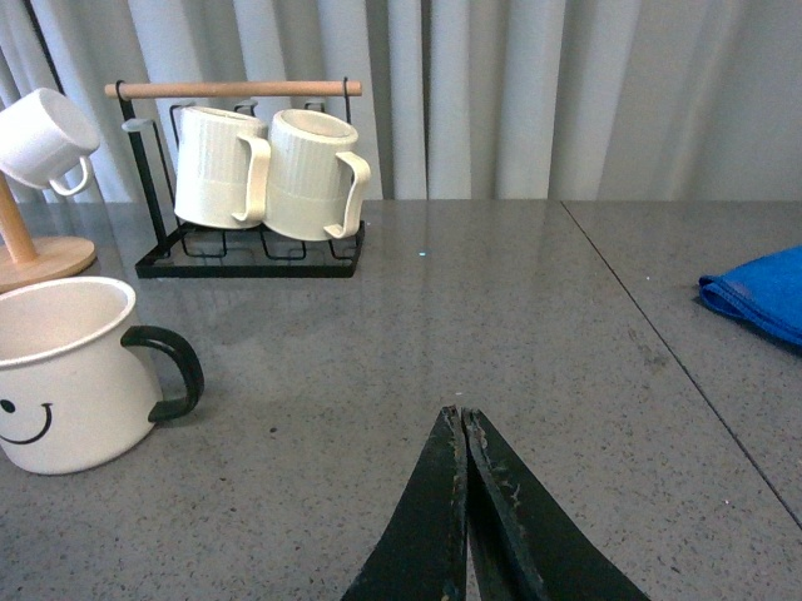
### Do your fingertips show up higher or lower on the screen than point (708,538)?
higher

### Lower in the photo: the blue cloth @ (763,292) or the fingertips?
the fingertips

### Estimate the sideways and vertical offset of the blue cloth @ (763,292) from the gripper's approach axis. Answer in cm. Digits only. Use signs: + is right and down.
(28.4, 12.0)

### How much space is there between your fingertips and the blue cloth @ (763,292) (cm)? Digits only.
41.5

